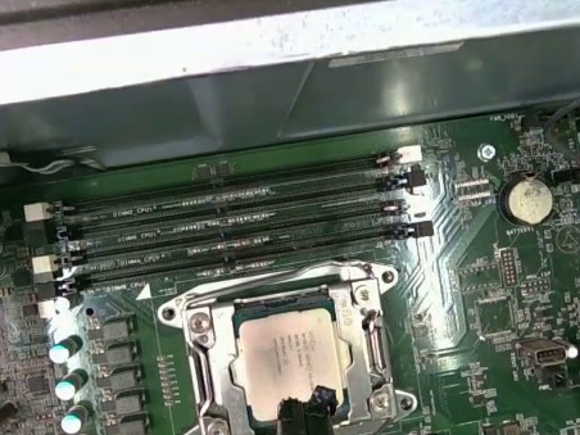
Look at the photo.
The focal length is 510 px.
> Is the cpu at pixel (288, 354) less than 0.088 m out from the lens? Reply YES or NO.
NO.
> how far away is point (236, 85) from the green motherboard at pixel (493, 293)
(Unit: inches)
6.4 in.
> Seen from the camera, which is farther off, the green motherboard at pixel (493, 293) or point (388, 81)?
The green motherboard at pixel (493, 293).
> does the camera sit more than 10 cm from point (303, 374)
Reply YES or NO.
YES.
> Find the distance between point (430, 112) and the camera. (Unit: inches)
8.0 in.
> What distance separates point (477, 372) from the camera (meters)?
0.227 m.
